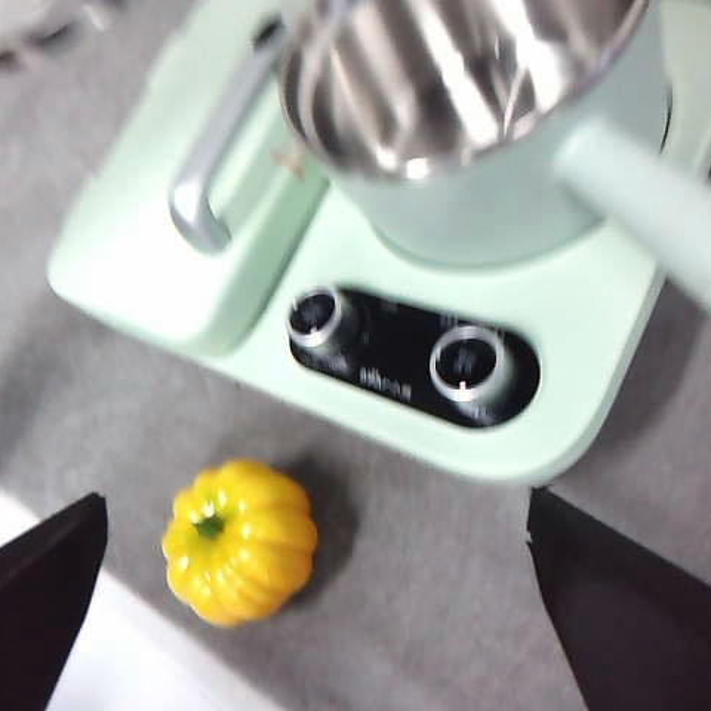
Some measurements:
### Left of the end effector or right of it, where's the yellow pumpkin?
left

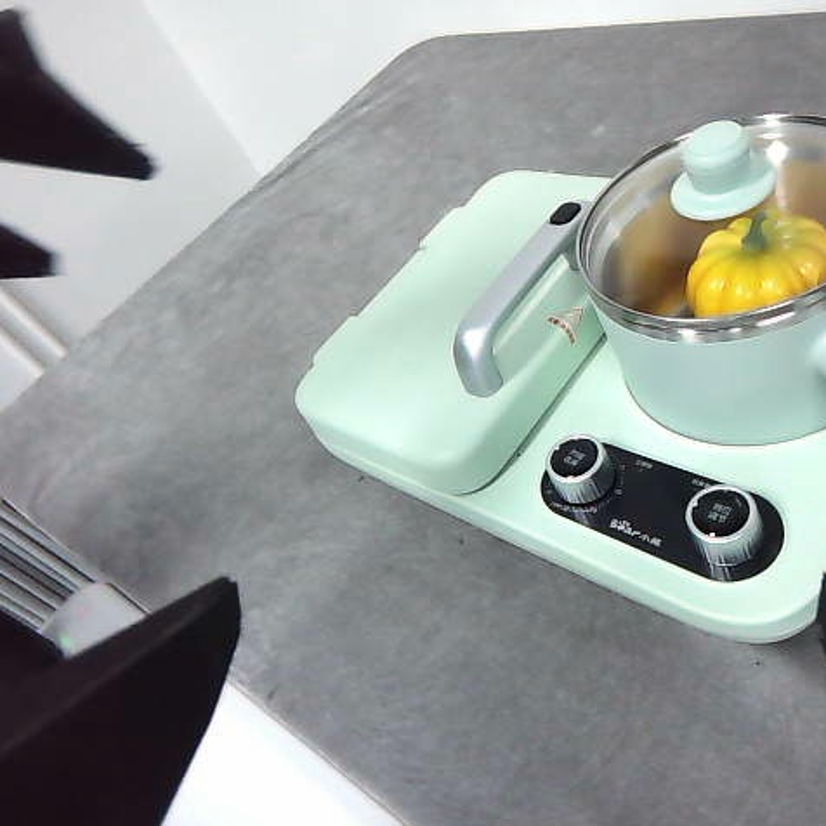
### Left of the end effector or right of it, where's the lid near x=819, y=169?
right

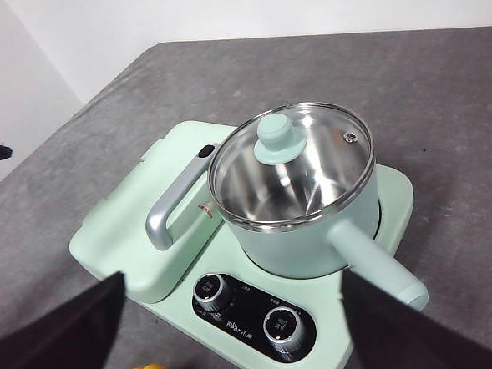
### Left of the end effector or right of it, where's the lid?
right

